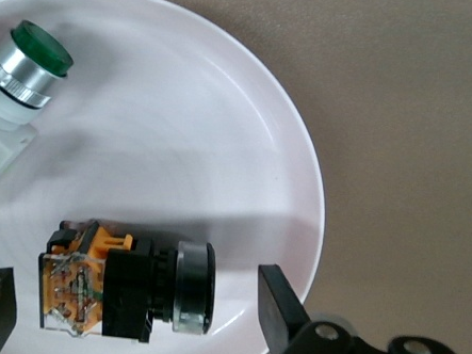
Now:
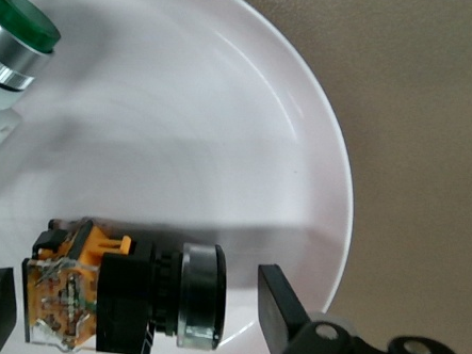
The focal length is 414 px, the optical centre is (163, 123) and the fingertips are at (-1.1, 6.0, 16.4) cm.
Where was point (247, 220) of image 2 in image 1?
[234, 218]
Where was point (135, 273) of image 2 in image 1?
[136, 267]
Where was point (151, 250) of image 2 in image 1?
[150, 247]
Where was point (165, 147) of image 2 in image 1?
[162, 156]
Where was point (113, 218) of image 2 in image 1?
[117, 218]
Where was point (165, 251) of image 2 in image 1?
[162, 248]
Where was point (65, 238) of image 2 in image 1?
[75, 236]
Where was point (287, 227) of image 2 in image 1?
[269, 225]
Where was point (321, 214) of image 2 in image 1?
[298, 213]
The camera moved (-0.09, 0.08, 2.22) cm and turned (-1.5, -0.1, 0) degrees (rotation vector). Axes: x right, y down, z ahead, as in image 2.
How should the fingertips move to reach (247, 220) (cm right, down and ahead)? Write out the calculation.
Match in image 1: (234, 218)
Lens distortion: small
Corrected for the turn = (234, 218) rotated by (1.5, 0.1, 0) degrees = (234, 207)
Parallax in x = 234 - 247 = -13 px
Pixels from centre = 234 - 163 = 71 px
Depth = (focal length * move right - pixels from centre * move ahead) / parallax = (414 * (-0.09) - 71 * 2.22) / (-13) = (-37.26 - 157.62) / (-13) = -194.88 / (-13) = 15.0 cm
Right of the camera = (x - centre x) * depth / focal length = (247 - 163) * 15.0 / 414 = 3.0 cm
Down from the camera = (y - centre y) * depth / focal length = (220 - 123) * 15.0 / 414 = 3.5 cm
From the fingertips = (right, down, depth) - fingertips = (3.0, 3.5, 15.0) - (-1.1, 6.0, 16.4) = (4.1, -2.5, -1.4) cm
Between the fingers? no
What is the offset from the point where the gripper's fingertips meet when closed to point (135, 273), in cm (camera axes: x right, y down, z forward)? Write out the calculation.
Match in image 1: (136, 267)
Lens distortion: small
Corrected for the turn = (136, 267) rotated by (1.5, 0.1, 0) degrees = (137, 255)
Parallax in y = 255 - 273 = -18 px
Pixels from centre = 255 - 123 = 132 px
Depth = (focal length * move down - pixels from centre * move ahead) / parallax = (414 * 0.08 - 132 * 2.22) / (-18) = (33.12 - 293.04) / (-18) = -259.92 / (-18) = 14.4 cm
Right of the camera = (x - centre x) * depth / focal length = (135 - 163) * 14.4 / 414 = -1.0 cm
Down from the camera = (y - centre y) * depth / focal length = (273 - 123) * 14.4 / 414 = 5.2 cm
From the fingertips = (right, down, depth) - fingertips = (-1.0, 5.2, 14.4) - (-1.1, 6.0, 16.4) = (0.1, -0.8, -2.0) cm
Between the fingers? yes
